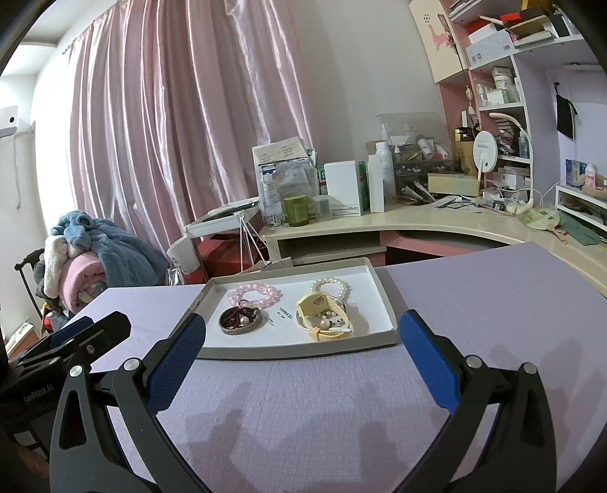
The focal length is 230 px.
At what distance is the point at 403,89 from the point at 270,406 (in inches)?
49.73

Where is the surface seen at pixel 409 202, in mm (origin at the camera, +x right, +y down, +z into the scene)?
(408, -169, 822)

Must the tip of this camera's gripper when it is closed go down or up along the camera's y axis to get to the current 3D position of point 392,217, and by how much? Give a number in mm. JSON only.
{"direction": "up", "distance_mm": 129}

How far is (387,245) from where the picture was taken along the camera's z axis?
0.725 m

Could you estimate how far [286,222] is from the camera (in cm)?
79.9

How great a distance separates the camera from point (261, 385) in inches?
8.62

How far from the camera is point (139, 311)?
39.7 cm

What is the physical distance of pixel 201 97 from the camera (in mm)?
829

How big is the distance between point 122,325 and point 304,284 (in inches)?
12.40

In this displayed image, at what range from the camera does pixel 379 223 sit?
2.247 feet

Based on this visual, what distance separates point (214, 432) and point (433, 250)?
672 mm

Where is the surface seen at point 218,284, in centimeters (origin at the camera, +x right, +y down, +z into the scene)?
(-16.5, 7.4, 43.2)

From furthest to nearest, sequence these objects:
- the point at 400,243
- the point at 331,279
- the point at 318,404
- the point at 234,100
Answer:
the point at 234,100, the point at 400,243, the point at 331,279, the point at 318,404

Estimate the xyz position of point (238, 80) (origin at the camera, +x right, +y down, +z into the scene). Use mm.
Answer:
(-315, -803, 893)

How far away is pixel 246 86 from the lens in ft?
2.961

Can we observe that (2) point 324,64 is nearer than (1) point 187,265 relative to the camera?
No

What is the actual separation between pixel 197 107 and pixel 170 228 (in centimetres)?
63.6

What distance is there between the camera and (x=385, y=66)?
839 mm

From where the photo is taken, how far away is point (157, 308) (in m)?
0.403

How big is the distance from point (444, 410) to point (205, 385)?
0.253m

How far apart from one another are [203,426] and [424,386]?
222 mm

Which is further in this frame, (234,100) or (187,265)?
(234,100)

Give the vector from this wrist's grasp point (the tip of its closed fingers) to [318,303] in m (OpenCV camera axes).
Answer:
(0.019, 0.039, 0.175)

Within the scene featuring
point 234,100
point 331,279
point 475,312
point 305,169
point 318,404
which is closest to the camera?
point 318,404

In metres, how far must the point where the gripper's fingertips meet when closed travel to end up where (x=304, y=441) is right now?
0.133

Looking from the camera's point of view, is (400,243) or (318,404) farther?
(400,243)

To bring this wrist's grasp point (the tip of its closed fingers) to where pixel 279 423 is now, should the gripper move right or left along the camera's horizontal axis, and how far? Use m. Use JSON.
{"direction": "left", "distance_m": 0.023}
